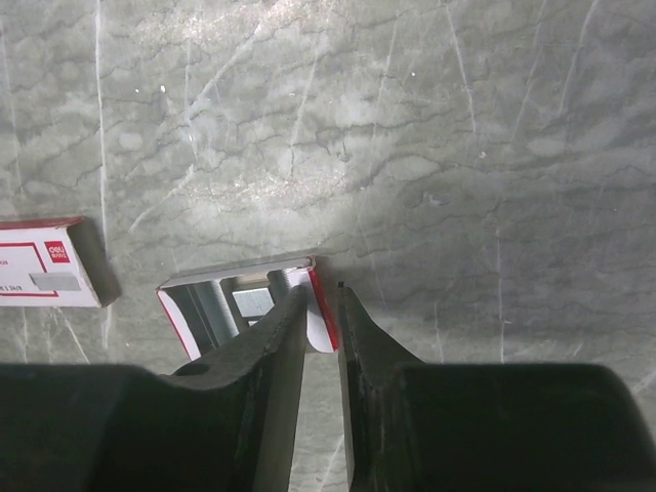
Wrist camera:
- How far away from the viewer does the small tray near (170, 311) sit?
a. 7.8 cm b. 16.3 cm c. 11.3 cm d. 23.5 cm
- b
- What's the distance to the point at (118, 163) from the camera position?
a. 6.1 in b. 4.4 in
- a
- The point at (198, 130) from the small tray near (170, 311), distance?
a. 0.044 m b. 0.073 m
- b
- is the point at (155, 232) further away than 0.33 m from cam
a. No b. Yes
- a
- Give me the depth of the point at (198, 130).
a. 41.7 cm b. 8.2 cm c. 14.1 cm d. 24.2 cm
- c
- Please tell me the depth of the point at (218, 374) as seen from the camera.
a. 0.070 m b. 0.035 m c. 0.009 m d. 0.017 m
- a
